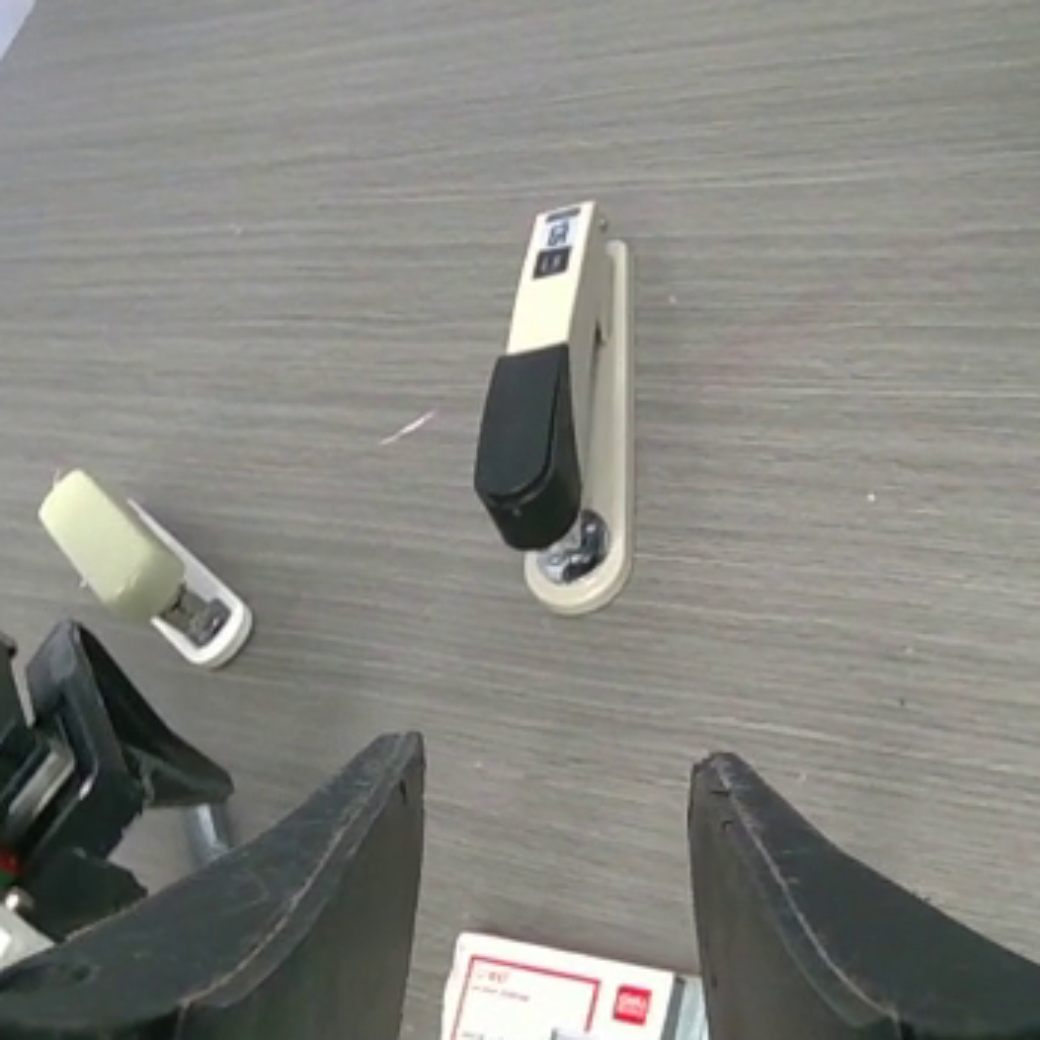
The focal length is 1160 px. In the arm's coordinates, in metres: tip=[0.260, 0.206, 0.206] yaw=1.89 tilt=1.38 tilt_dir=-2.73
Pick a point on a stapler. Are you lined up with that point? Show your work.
Stapler: at (558, 410)
Spot straight below the gripper: (857, 1013)
Error right in the picture ≈ -0.061 m
Error up in the picture ≈ 0.171 m
Picture right, in the arm's axes = (cos(yaw), sin(yaw)) = (cos(1.89), sin(1.89)) = (-0.314, 0.949)
Picture up, in the arm's axes = (-sin(yaw), cos(yaw)) = (-0.949, -0.314)
Move = error right · picture right + error up · picture up = -0.061 · (-0.314, 0.949) + 0.171 · (-0.949, -0.314) = (-0.143, -0.112) m
Goal = tip + move = (0.260, 0.206) + (-0.143, -0.112) = (0.117, 0.094) m
Distance to move = √((-0.143)² + (-0.112)²) = 0.182 m
Lined up (within 0.02 m)? 0.182 ≥ 0.02, so no
